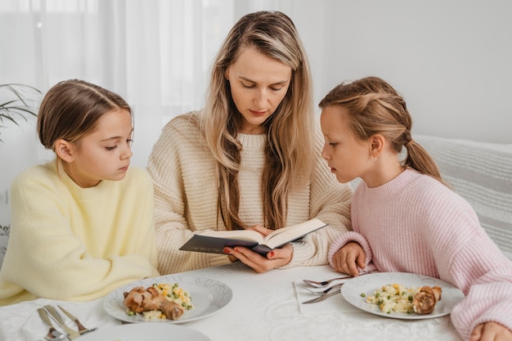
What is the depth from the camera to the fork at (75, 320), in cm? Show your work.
Edges: (57, 305), (96, 329)
True size across the line of sight ≈ 9.1 cm
Size in pixels = √((96 - 57)² + (329 - 305)²) = 46 px
Focal length ≈ 580 px
Distance = focal length · true size / size in pixels = 580 · 9.1 / 46 = 114.7 cm
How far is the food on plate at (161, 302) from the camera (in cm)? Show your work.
Edges: (123, 303), (191, 301)
True size across the line of sight ≈ 13.8 cm
Size in pixels = √((191 - 123)² + (303 - 301)²) = 68 px
Distance = focal length · true size / size in pixels = 580 · 13.8 / 68 = 117.7 cm
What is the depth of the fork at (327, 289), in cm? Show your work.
Edges: (304, 289), (343, 284)
True size across the line of sight ≈ 9.3 cm
Size in pixels = √((343 - 304)² + (289 - 284)²) = 39 px
Distance = focal length · true size / size in pixels = 580 · 9.3 / 39 = 138.3 cm
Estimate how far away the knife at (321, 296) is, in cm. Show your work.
Edges: (305, 304), (340, 289)
True size across the line of sight ≈ 8.8 cm
Size in pixels = √((340 - 305)² + (304 - 289)²) = 38 px
Distance = focal length · true size / size in pixels = 580 · 8.8 / 38 = 134.3 cm
